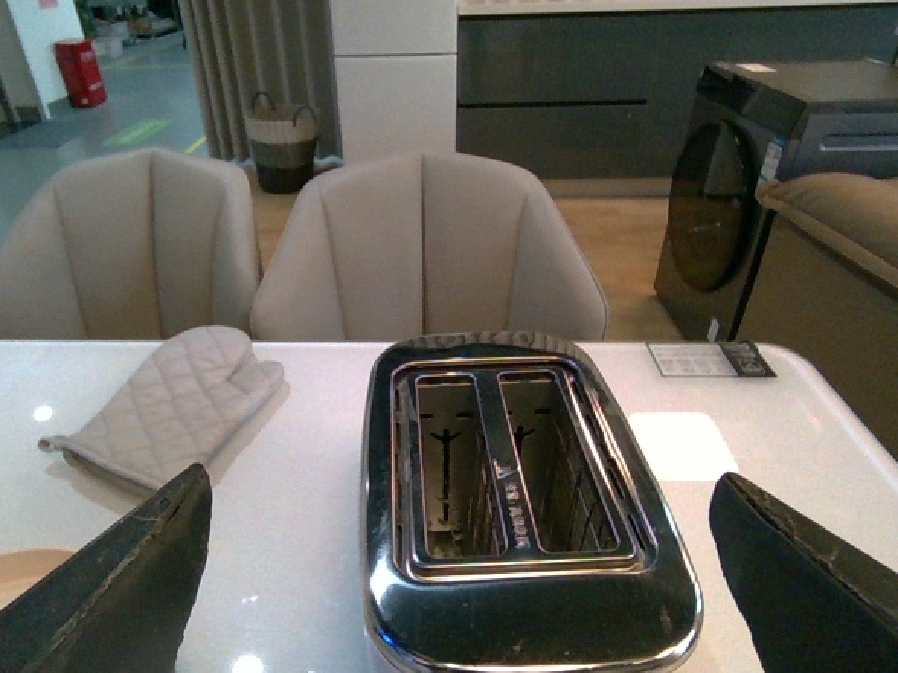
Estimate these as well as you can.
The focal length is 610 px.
Query: left or right to line up w/ the toaster at (525, 501)? Tell me briefly.
Result: Right, that's it.
Query: What's the depth of the toaster at (525, 501) in this frame? Tell me briefly.
Result: About 30.7 cm.
